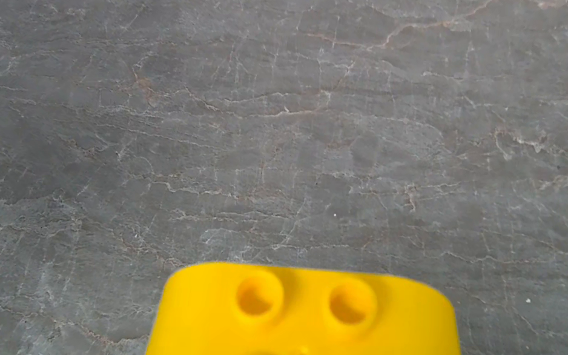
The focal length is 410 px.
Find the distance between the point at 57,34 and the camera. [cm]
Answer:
45.4 cm
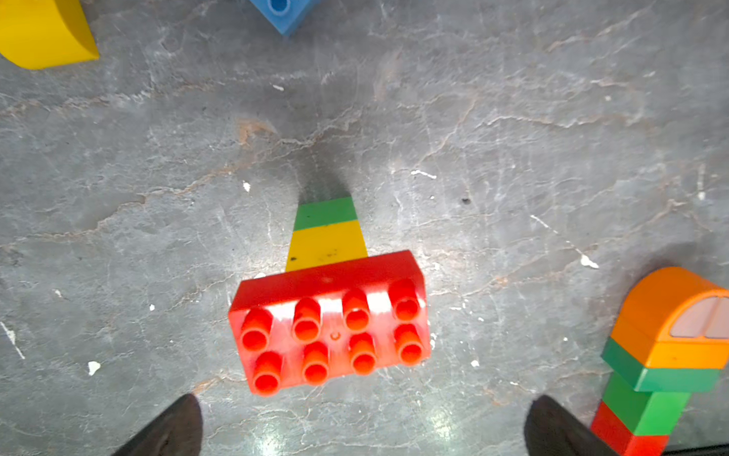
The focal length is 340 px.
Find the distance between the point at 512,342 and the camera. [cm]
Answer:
25.0 cm
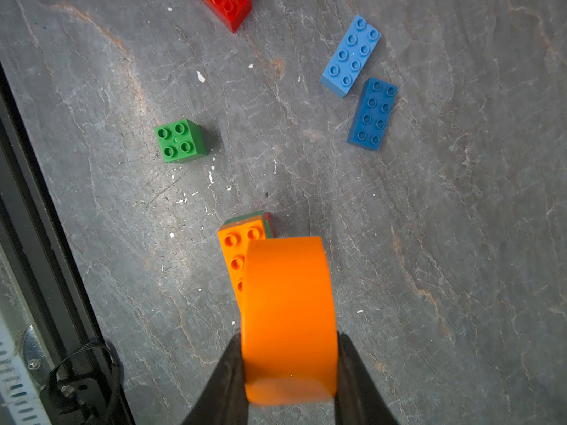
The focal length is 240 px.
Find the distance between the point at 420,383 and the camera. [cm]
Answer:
33.4 cm
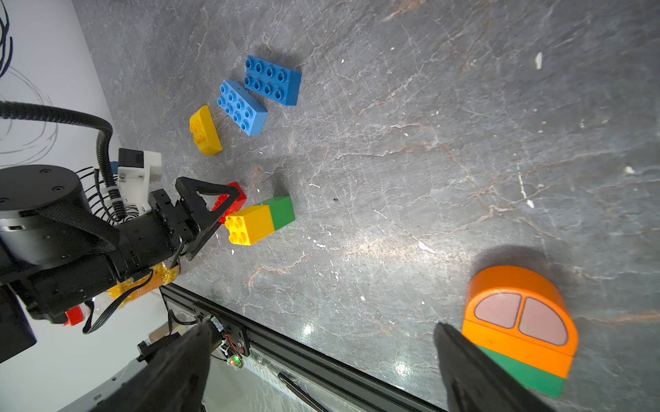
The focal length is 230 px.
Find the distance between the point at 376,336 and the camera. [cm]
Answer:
28.8 cm
